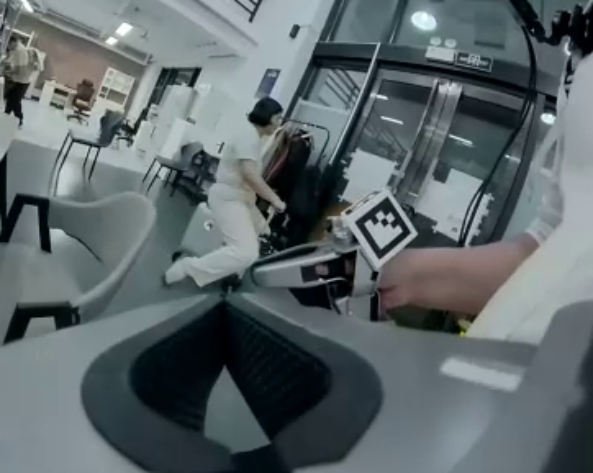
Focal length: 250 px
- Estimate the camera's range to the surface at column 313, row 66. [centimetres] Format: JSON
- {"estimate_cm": 273.2}
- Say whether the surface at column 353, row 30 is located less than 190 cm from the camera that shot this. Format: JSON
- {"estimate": false}
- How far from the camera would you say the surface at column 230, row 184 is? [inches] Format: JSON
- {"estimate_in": 64.0}
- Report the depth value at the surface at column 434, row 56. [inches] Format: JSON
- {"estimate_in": 78.2}
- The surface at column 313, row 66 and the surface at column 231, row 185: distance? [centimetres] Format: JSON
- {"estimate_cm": 223.3}
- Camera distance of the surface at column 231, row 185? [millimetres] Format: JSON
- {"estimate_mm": 1629}
